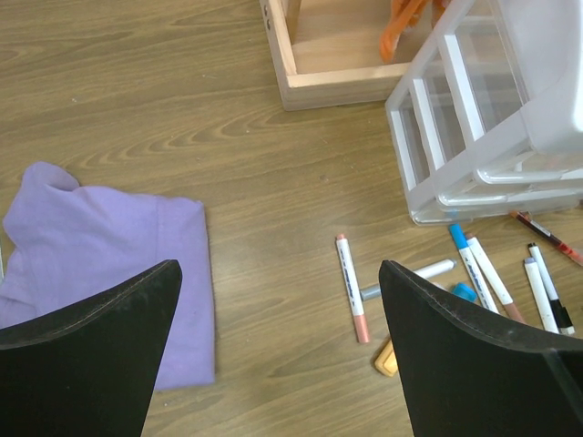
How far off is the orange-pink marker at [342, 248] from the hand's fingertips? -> Approximately 26.6 centimetres
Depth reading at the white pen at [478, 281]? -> Approximately 41.9 centimetres
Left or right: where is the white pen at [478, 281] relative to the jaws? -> Right
